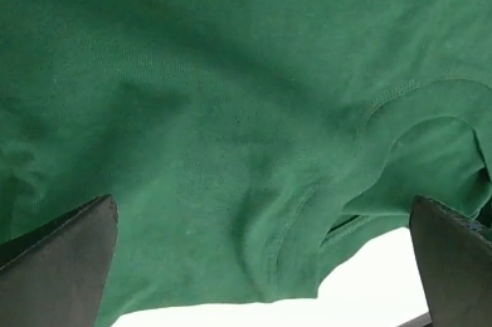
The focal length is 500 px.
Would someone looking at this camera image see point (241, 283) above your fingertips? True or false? false
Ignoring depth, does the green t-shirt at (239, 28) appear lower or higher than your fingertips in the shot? higher
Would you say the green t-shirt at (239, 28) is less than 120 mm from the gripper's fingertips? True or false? true
